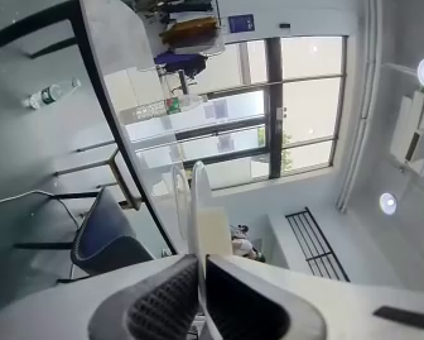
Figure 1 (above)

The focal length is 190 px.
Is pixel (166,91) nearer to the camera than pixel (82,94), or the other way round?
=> pixel (82,94)
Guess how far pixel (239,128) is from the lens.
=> 14.1 feet
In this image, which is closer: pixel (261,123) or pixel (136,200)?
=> pixel (136,200)
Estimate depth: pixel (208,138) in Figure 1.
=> 14.3 feet
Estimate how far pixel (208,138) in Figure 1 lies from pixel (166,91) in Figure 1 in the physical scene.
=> 4.7 feet
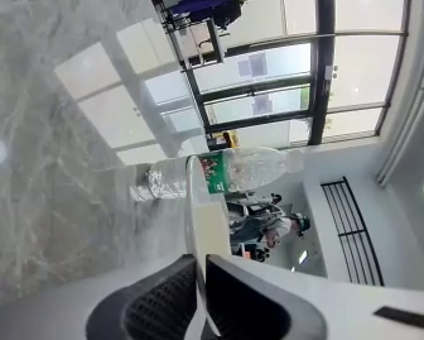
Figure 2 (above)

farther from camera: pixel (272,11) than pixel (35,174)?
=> yes
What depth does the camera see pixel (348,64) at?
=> 9.7 feet
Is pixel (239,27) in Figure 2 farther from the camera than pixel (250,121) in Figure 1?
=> no
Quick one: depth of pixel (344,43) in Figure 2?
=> 8.7 feet
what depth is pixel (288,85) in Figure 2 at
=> 11.1 feet
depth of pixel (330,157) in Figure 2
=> 14.4 feet
